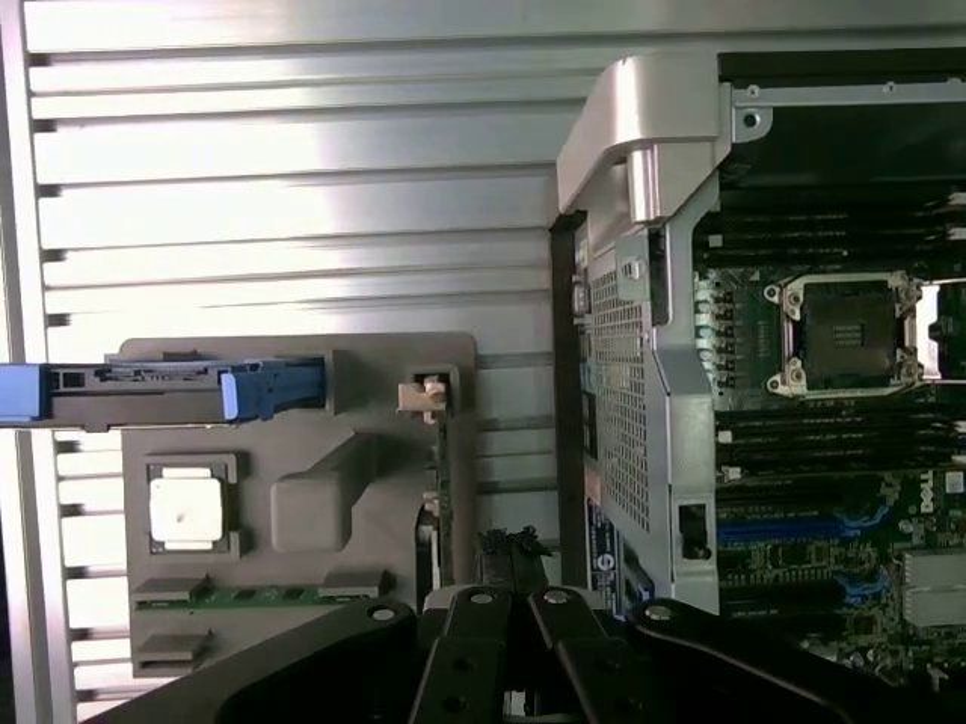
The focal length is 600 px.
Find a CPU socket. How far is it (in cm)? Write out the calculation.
Pixel: (847, 323)
Edges: (782, 337), (915, 333)
Span in the image = sqrt((915 - 782)**2 + (337 - 333)**2) = 133 px
Physical span ~ 8.2 cm
Depth = focal length * physical span / span in the image = 600 * 8.2 / 133 = 37.0 cm
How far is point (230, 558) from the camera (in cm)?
35.4
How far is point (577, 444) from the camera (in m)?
0.357
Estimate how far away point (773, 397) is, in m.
0.359
